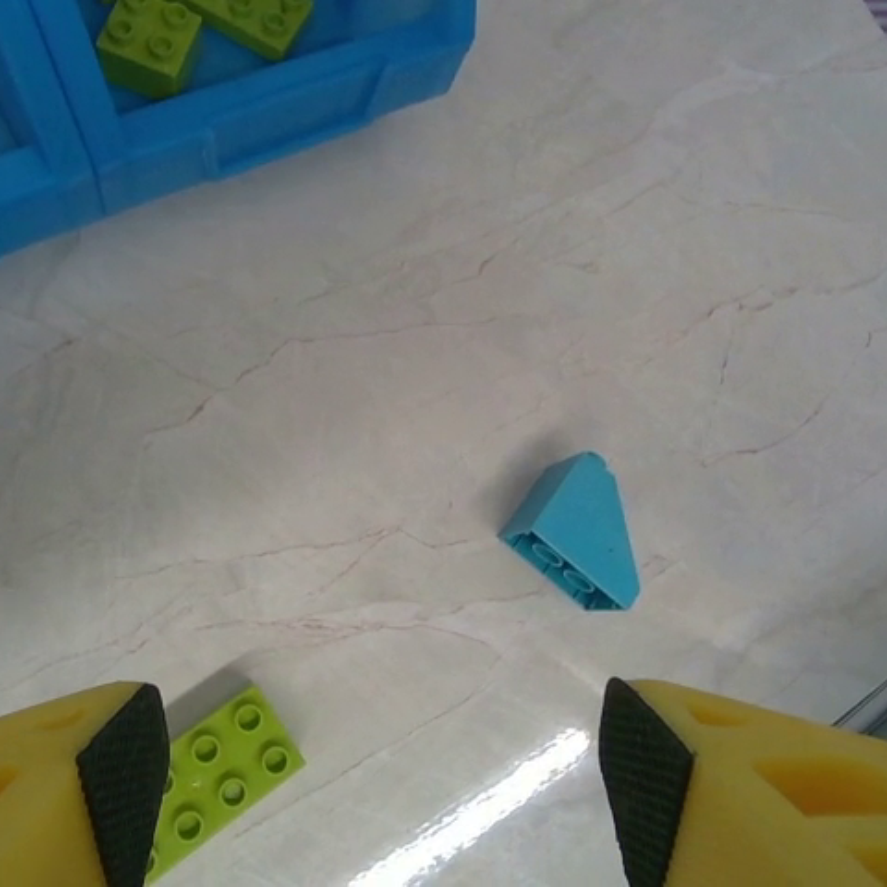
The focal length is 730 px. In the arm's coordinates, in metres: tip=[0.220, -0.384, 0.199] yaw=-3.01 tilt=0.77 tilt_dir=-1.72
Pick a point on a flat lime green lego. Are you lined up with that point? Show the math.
Flat lime green lego: pixel (226, 778)
Going straight down, the gripper lands at: (252, 678)
Error right in the picture: about -0.009 m
Error up in the picture: about -0.029 m
Picture right, in the arm's axes = (cos(yaw), sin(yaw)) = (cos(-3.01), sin(-3.01)) = (-0.991, -0.131)
Picture up, in the arm's axes = (-sin(yaw), cos(yaw)) = (0.131, -0.991)
Move = error right * picture right + error up * picture up = -0.009 * (-0.991, -0.131) + (-0.029) * (0.131, -0.991) = (0.005, 0.030) m
New position = tip + move = (0.220, -0.384) + (0.005, 0.030) = (0.225, -0.354) m
Length of the move = sqrt(0.005^2 + 0.030^2) = 0.030 m
Lined up (within 0.02 m)? 0.030 >= 0.02, so no
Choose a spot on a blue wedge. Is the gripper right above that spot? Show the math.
Blue wedge: pixel (577, 531)
Going straight down, the gripper lands at: (252, 678)
Error right in the picture: about 0.113 m
Error up in the picture: about 0.051 m
Picture right, in the arm's axes = (cos(yaw), sin(yaw)) = (cos(-3.01), sin(-3.01)) = (-0.991, -0.131)
Picture up, in the arm's axes = (-sin(yaw), cos(yaw)) = (0.131, -0.991)
Move = error right * picture right + error up * picture up = 0.113 * (-0.991, -0.131) + 0.051 * (0.131, -0.991) = (-0.105, -0.065) m
New position = tip + move = (0.220, -0.384) + (-0.105, -0.065) = (0.115, -0.449) m
Length of the move = sqrt((-0.105)^2 + (-0.065)^2) = 0.123 m
Lined up (within 0.02 m)? 0.123 >= 0.02, so no
